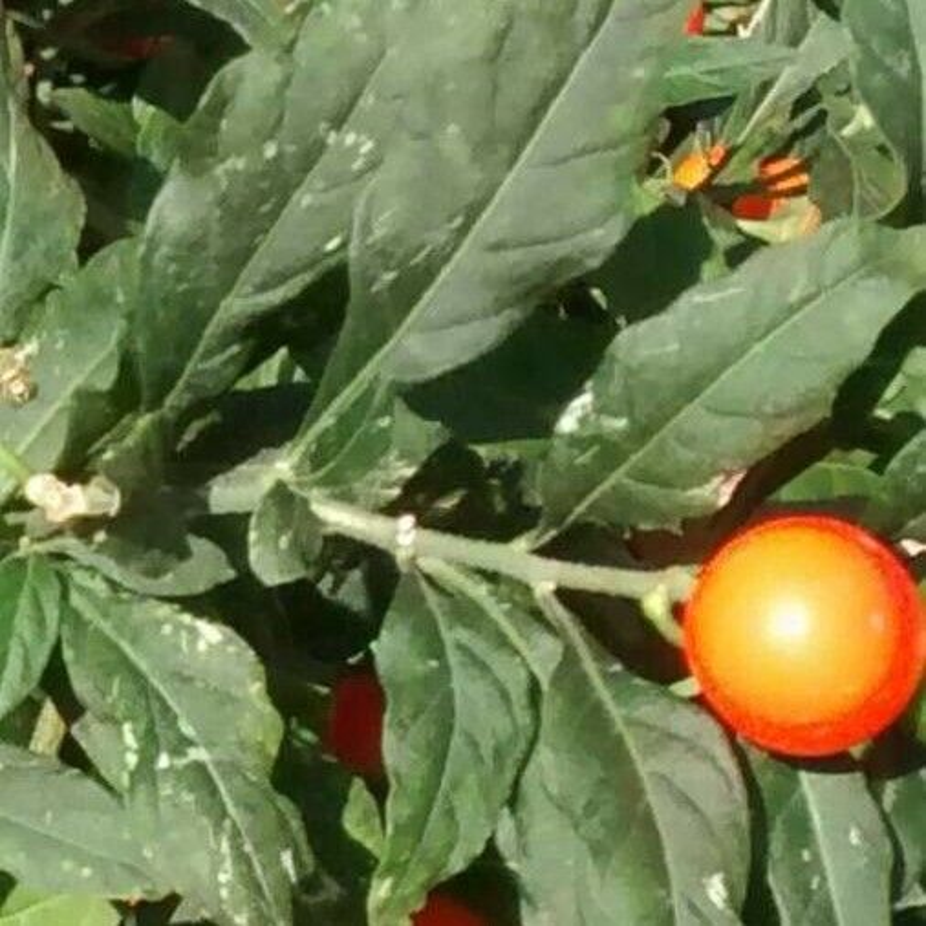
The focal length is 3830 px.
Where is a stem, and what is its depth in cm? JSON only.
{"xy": [493, 555], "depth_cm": 24.3}
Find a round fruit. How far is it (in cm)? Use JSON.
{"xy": [357, 723], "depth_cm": 26.5}
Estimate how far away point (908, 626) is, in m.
0.229
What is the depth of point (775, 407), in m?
0.233
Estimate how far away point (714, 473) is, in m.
0.237
